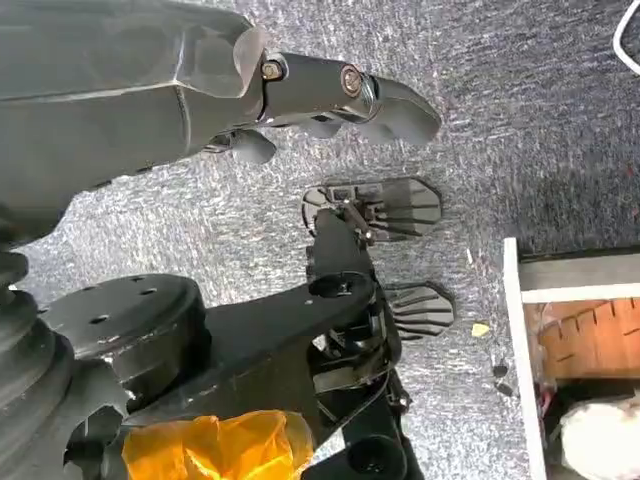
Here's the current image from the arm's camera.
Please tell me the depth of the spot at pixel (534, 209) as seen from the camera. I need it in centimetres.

60.6 centimetres

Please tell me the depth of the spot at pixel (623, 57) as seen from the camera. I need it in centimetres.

50.3 centimetres

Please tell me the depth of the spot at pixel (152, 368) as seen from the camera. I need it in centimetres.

22.3 centimetres

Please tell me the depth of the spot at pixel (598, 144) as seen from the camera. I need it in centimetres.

54.5 centimetres

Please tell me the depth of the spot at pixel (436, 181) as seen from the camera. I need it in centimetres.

65.2 centimetres

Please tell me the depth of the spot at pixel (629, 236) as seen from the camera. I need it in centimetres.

56.5 centimetres

